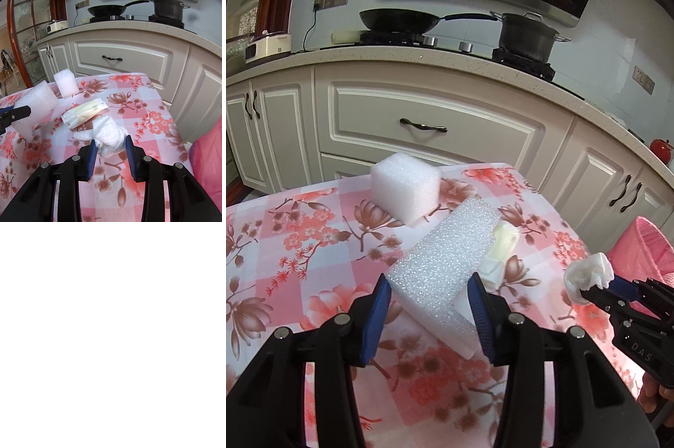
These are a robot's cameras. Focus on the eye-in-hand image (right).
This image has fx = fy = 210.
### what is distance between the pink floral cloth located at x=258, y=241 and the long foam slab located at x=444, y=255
0.233 m

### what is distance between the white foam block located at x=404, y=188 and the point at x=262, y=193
1.306 m

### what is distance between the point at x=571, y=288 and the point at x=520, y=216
0.151 m

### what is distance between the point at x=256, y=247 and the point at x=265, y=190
1.042 m

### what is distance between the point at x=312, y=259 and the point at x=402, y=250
0.099 m

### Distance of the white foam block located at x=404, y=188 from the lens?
0.212 m

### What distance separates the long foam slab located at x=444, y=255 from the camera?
0.116 m

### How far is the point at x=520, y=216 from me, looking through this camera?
0.314 m

